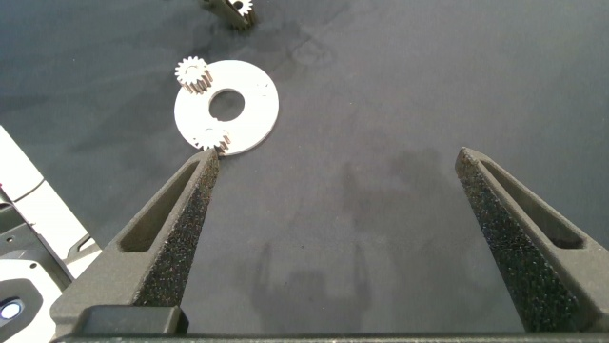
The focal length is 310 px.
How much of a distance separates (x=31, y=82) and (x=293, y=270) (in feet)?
1.486

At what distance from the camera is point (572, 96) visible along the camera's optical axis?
41.3 centimetres

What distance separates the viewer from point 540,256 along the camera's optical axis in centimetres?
7.6

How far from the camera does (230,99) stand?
16.50 inches

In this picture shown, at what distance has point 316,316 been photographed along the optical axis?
0.342m

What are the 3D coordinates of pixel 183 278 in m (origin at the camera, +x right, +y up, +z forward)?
(-0.036, -0.031, 0.089)

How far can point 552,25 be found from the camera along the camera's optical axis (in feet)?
1.464

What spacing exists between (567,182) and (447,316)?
8.91 inches

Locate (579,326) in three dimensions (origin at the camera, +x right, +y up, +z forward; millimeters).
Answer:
(57, -33, 65)

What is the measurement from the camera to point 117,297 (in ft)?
0.217

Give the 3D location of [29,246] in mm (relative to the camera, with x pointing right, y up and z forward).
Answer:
(-374, -100, 412)

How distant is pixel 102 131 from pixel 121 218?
0.125 meters

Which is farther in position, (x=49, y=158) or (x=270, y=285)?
(x=49, y=158)

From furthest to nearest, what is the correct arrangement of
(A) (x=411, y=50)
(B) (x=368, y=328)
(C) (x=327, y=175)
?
(A) (x=411, y=50), (C) (x=327, y=175), (B) (x=368, y=328)

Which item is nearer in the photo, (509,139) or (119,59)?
(509,139)

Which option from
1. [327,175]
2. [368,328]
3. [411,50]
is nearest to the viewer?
[368,328]

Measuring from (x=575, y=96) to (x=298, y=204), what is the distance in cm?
39.9

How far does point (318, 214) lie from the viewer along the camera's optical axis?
1.227 ft

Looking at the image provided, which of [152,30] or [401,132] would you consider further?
[152,30]

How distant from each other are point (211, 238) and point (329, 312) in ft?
0.527

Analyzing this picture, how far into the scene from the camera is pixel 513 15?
0.452 metres

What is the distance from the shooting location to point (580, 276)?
0.222 ft

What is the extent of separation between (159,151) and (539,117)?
501 mm
